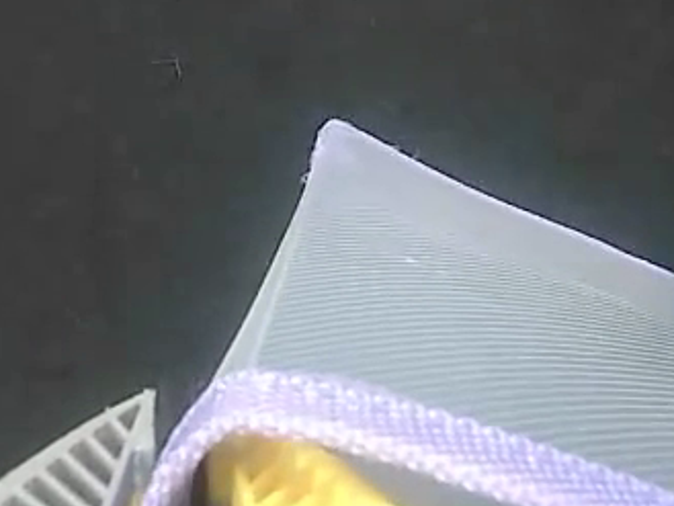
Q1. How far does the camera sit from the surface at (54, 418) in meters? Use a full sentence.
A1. Along the camera's viewing axis, the surface at (54, 418) is 0.280 m out.

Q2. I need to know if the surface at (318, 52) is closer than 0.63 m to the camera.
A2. yes

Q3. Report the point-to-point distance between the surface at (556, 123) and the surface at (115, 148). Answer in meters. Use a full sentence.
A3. The distance from the surface at (556, 123) to the surface at (115, 148) is 0.140 m.

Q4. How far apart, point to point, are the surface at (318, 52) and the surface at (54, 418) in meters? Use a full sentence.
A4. The direct distance between the surface at (318, 52) and the surface at (54, 418) works out to 0.142 m.

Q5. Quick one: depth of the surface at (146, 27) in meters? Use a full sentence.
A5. From the lens, the surface at (146, 27) is about 0.298 m away.

